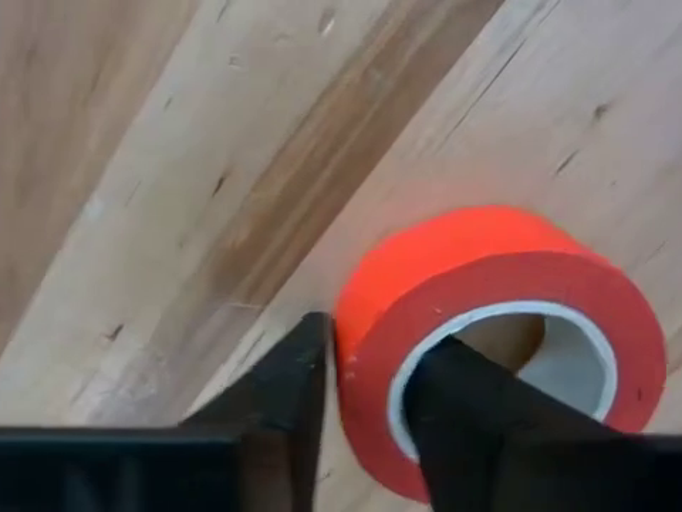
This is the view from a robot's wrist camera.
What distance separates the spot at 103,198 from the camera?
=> roughly 3.7 in
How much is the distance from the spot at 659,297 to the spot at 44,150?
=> roughly 5.6 in
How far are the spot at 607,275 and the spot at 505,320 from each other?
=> roughly 1.1 in
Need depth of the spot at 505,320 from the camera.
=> roughly 4.2 in
